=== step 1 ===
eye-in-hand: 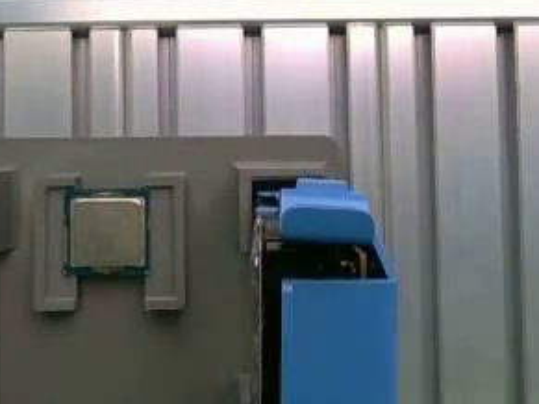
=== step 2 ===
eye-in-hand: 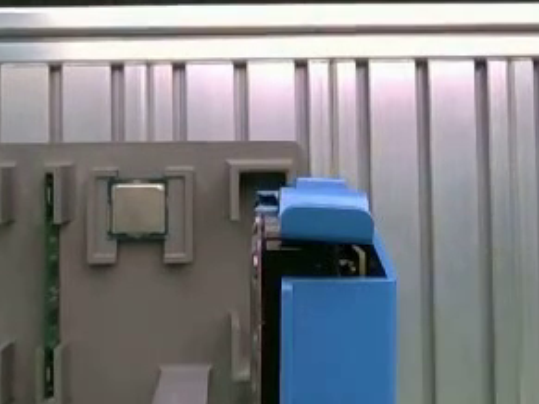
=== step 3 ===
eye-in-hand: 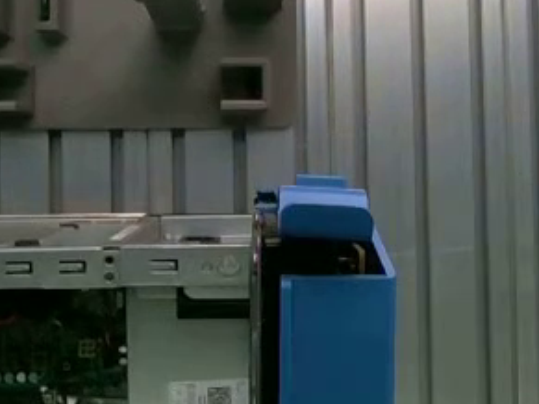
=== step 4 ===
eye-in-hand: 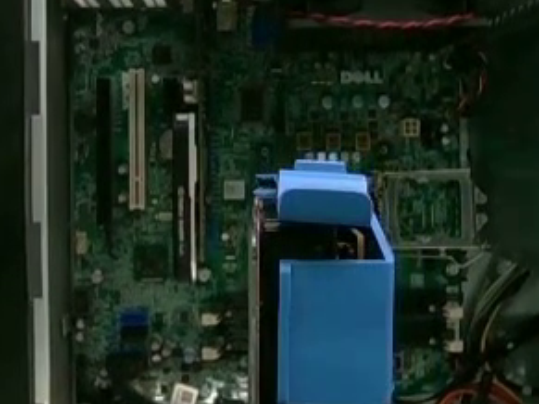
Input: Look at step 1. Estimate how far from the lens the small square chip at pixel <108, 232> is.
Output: 31.6 cm
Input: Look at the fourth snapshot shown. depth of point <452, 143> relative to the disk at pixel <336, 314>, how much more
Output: 33.6 cm
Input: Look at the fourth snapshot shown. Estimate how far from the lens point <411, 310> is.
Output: 46.9 cm
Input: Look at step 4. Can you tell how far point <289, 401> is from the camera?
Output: 12.8 cm
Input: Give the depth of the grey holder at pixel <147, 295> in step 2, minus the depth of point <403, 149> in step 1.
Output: 12.7 cm
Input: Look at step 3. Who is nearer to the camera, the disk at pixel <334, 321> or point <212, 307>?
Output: the disk at pixel <334, 321>
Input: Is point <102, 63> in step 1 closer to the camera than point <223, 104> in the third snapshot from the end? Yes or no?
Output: yes
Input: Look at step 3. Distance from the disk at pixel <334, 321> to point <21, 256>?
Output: 20.9 cm
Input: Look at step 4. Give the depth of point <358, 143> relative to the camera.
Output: 45.4 cm
